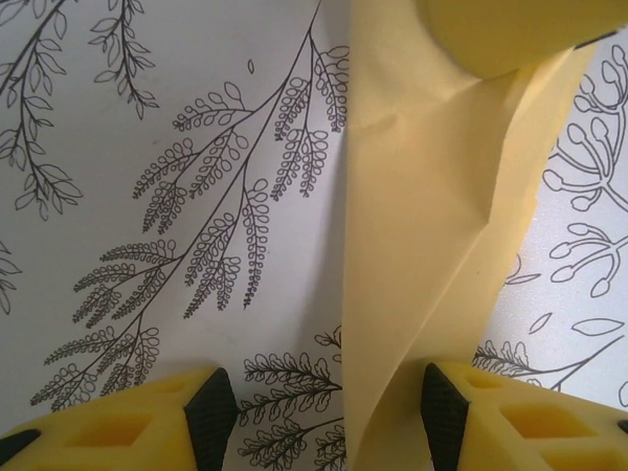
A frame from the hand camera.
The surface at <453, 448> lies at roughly 7 centimeters from the camera.
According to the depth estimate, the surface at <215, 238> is 9 centimeters from the camera.
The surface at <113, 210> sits 9 centimeters from the camera.
